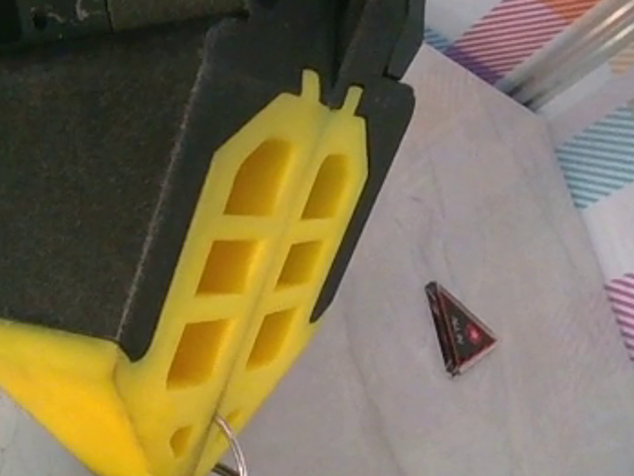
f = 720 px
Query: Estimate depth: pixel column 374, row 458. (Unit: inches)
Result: 15.4 in
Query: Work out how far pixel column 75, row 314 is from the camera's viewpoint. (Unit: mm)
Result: 77 mm
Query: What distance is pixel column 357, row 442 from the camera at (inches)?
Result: 15.3 in
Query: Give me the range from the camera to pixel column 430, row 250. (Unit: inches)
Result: 21.2 in
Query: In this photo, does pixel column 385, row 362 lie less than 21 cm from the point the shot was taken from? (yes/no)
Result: No
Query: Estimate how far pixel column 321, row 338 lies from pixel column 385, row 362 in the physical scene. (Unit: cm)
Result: 5.1 cm
